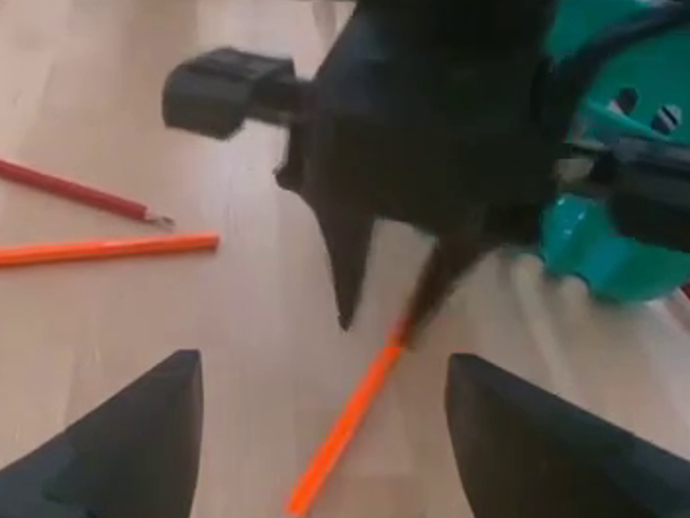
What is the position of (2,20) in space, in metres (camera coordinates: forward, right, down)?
(0.422, -0.236, -0.166)

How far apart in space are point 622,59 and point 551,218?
0.144 m

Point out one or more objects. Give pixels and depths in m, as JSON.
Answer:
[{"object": "orange pencil", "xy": [342, 428], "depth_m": 0.265}]

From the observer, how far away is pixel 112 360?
0.850ft

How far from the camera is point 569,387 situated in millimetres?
315

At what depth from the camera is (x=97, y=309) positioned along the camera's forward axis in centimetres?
27.5

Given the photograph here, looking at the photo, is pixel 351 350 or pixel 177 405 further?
pixel 351 350

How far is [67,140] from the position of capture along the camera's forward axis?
350 millimetres

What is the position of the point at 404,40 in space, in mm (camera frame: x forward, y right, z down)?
(185, 16, -61)

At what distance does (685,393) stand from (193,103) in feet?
0.895

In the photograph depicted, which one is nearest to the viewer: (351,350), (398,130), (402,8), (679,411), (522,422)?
(522,422)

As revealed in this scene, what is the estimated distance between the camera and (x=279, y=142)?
1.309ft

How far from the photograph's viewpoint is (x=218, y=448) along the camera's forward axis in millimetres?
244

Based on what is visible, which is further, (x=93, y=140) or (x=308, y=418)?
(x=93, y=140)

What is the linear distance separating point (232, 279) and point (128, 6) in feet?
0.929

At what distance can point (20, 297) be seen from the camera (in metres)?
0.268

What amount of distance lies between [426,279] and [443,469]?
3.14 inches

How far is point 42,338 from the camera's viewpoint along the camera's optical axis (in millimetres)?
257
